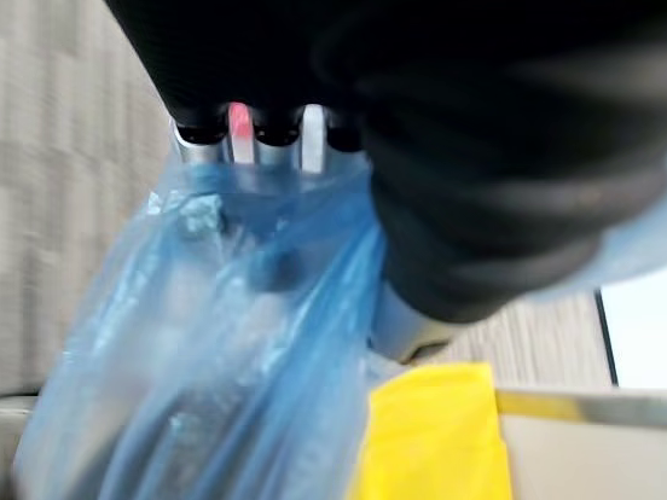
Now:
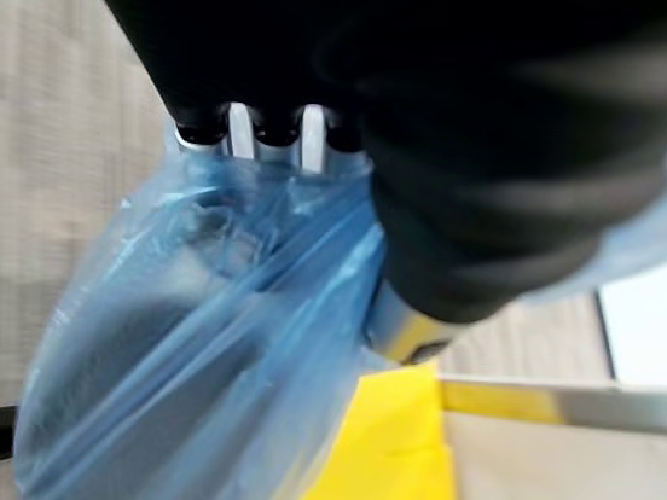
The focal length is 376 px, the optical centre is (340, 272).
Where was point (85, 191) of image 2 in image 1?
hidden
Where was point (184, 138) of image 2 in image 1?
on the gripper
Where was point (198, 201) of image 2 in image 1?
hidden
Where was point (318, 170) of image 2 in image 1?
moved
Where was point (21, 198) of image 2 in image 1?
hidden
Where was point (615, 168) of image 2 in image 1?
on the gripper
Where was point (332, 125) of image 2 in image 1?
on the gripper
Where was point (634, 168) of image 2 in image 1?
on the gripper
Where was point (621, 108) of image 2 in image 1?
on the gripper
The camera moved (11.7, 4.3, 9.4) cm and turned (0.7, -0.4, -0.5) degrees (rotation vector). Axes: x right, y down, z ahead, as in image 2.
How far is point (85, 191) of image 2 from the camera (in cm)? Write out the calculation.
Same point in image 1: hidden, so can't triangulate
Depth by eye ≈ 51.5 cm
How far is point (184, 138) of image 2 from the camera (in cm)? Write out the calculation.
Same point in image 1: it moves with the camera, so can't triangulate
Depth by eye ≈ 11.7 cm
